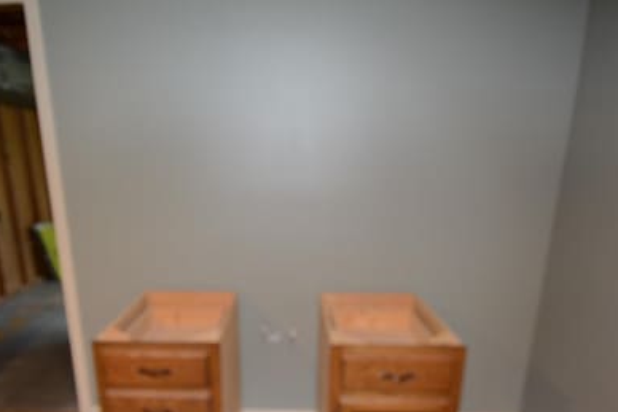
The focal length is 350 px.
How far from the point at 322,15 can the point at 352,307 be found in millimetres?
1363

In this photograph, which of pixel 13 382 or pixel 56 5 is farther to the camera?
pixel 13 382

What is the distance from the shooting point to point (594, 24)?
172 centimetres

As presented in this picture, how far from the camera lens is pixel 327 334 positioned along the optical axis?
145 centimetres

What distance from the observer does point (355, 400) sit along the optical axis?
1360mm

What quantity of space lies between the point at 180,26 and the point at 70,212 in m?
1.05

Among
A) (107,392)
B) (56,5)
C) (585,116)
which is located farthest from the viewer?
(585,116)

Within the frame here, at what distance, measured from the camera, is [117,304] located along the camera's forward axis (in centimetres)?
167

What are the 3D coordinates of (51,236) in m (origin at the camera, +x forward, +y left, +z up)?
(3.96, 3.39, -0.40)

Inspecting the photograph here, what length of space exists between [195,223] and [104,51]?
2.99 feet

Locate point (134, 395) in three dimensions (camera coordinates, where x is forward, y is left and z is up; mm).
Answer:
(1231, 701, -758)

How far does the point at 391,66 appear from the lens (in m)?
1.69

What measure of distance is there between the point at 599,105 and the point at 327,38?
1.13 m

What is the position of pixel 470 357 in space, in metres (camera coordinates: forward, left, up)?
(1.95, -0.80, -0.80)

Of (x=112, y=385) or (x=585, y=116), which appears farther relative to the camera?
(x=585, y=116)

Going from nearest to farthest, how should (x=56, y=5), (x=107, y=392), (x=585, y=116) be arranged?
(x=107, y=392)
(x=56, y=5)
(x=585, y=116)

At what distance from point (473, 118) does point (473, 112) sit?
1.1 inches

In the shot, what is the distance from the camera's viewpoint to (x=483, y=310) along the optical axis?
192cm

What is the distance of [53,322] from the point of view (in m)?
2.95

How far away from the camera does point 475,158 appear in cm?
180

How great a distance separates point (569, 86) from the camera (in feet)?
5.91

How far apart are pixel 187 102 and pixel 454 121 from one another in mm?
1234
